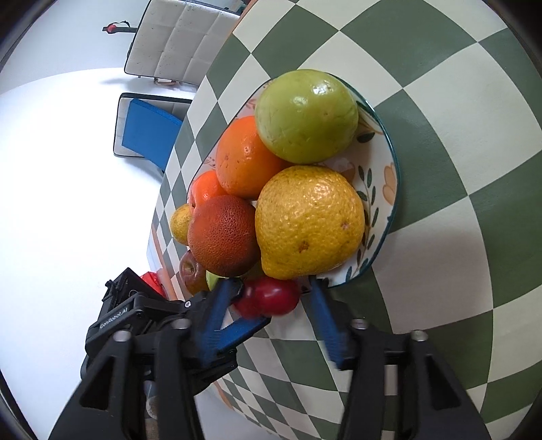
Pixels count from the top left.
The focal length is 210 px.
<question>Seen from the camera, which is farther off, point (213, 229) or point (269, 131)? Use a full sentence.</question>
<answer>Looking at point (213, 229) and point (269, 131), the one further back is point (213, 229).</answer>
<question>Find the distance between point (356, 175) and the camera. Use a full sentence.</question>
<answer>Looking through the camera, point (356, 175) is about 0.118 m away.</answer>
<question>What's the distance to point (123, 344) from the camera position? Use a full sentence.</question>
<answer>The range from the camera to point (123, 344) is 0.059 m.</answer>
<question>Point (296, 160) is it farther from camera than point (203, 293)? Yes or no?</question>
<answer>no</answer>
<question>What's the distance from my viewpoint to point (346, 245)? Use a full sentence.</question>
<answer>The depth of point (346, 245) is 0.092 m.</answer>
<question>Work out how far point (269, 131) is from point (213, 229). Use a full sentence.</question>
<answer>The direct distance between point (269, 131) and point (213, 229) works out to 0.063 m.</answer>
